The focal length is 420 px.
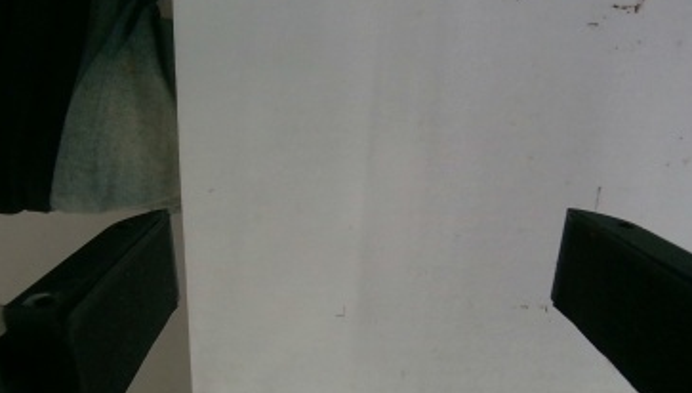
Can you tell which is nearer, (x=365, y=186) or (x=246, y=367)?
(x=365, y=186)

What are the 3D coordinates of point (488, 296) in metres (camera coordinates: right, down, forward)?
(0.083, 0.058, 0.244)

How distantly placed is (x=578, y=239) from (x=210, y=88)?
20.8cm

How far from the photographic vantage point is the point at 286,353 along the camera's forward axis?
26.2cm

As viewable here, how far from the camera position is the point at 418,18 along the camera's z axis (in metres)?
0.22

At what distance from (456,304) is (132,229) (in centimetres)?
20.4

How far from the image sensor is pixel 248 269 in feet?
0.84

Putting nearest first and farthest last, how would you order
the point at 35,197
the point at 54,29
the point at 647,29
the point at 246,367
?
the point at 647,29 < the point at 246,367 < the point at 54,29 < the point at 35,197

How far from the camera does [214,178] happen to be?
24.7 cm

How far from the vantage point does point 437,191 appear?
23.7cm

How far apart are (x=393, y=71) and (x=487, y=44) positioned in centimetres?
5.0

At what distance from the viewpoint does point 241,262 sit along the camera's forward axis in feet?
0.83

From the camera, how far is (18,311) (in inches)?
2.14

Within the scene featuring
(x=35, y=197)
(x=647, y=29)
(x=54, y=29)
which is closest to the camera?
(x=647, y=29)

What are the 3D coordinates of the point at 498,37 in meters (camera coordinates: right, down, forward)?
(0.079, -0.083, 0.220)

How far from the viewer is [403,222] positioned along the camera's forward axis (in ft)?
0.79

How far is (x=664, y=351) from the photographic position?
72 millimetres

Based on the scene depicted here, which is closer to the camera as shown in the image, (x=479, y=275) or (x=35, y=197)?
(x=479, y=275)

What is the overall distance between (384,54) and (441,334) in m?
0.17

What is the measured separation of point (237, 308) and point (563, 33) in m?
0.24

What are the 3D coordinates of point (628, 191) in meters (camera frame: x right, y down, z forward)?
(0.150, -0.002, 0.227)

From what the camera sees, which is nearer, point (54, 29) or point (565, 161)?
point (565, 161)

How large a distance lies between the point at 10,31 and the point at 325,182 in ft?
0.92
